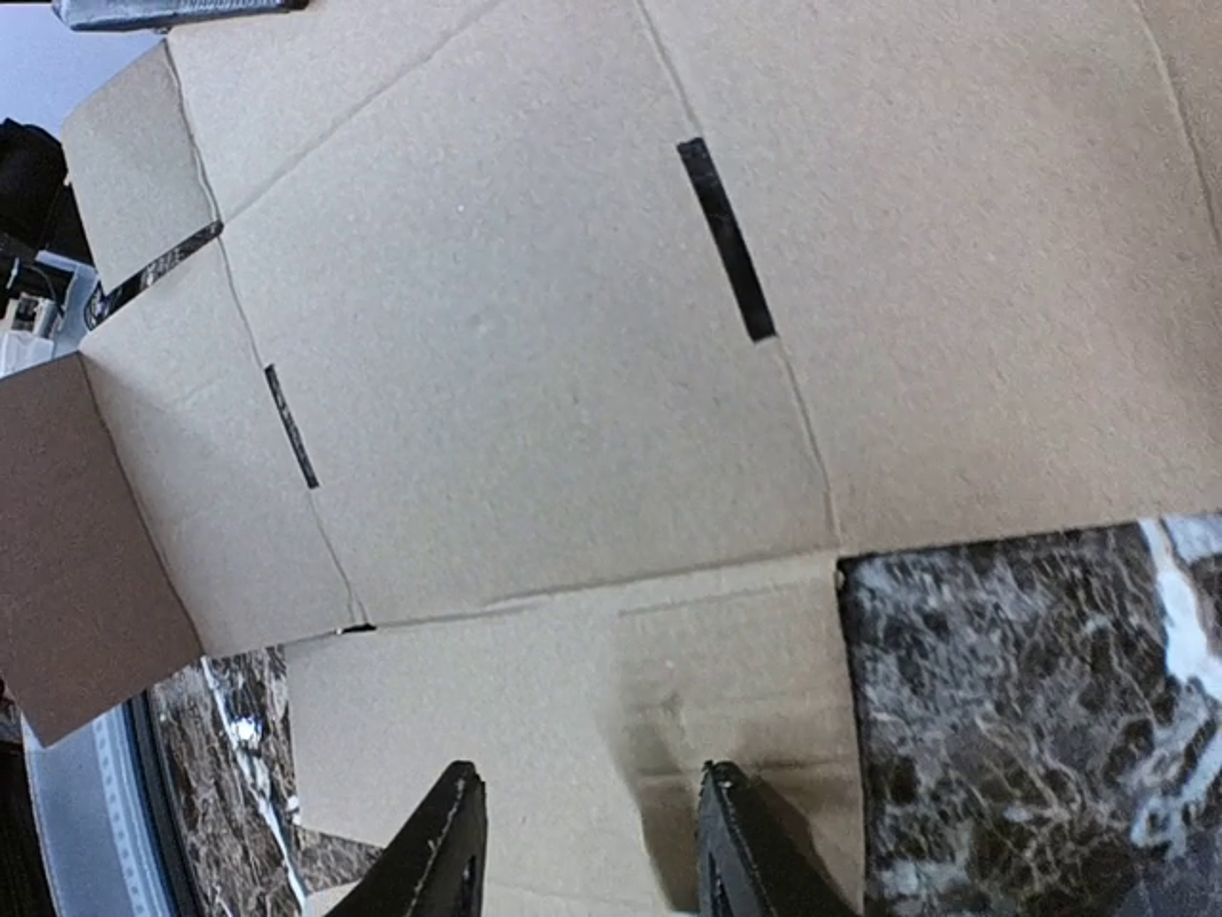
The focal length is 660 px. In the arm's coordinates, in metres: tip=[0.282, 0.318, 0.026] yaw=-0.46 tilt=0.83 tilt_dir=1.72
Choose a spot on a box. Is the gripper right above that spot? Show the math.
Box: pixel (468, 402)
Spot straight below the gripper: (647, 767)
Error right in the picture: about -0.025 m
Error up in the picture: about 0.067 m
Picture right, in the arm's axes = (cos(yaw), sin(yaw)) = (cos(-0.46), sin(-0.46)) = (0.896, -0.444)
Picture up, in the arm's axes = (-sin(yaw), cos(yaw)) = (0.444, 0.896)
Move = error right * picture right + error up * picture up = -0.025 * (0.896, -0.444) + 0.067 * (0.444, 0.896) = (0.007, 0.071) m
Target = tip + move = (0.282, 0.318) + (0.007, 0.071) = (0.289, 0.389) m
Distance to move = sqrt(0.007^2 + 0.071^2) = 0.071 m
Lined up (within 0.02 m)? 0.071 >= 0.02, so no
